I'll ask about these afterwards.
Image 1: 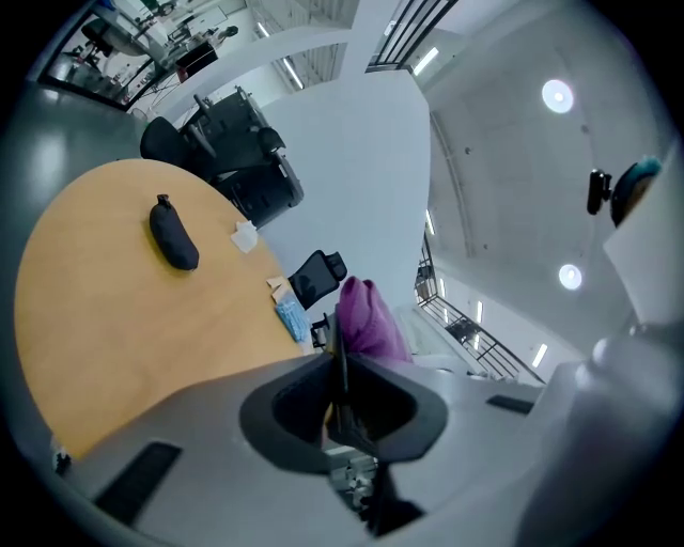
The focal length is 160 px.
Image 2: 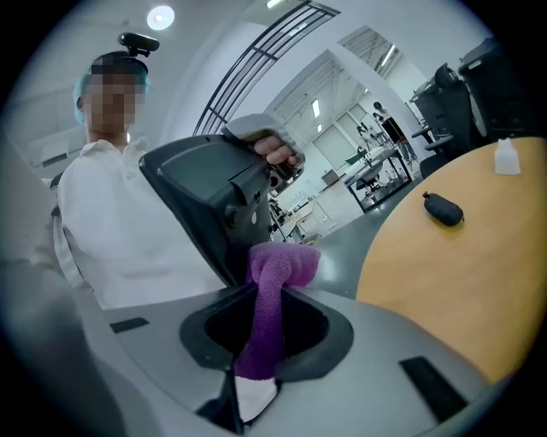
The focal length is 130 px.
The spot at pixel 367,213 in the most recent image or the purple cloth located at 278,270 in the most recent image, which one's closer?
The purple cloth located at 278,270 in the most recent image
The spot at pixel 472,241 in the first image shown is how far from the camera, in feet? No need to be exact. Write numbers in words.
Fourteen feet
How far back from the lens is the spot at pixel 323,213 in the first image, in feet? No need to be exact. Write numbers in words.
Seven feet
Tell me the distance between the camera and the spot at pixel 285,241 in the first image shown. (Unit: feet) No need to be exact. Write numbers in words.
Seven feet
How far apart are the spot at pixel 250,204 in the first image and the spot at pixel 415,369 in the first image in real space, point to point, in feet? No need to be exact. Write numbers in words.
Six feet
